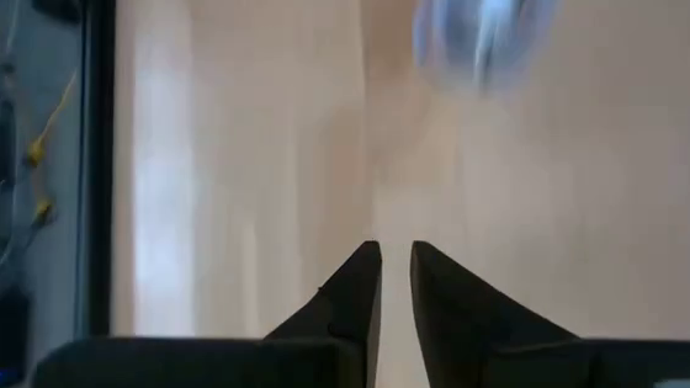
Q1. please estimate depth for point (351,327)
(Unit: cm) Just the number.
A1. 6

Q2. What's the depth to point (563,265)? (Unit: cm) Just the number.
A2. 16

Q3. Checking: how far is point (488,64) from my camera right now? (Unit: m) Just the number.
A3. 0.18

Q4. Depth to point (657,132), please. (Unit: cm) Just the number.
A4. 15

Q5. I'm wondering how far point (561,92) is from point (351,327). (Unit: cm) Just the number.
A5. 15

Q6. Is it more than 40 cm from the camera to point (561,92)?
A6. No.

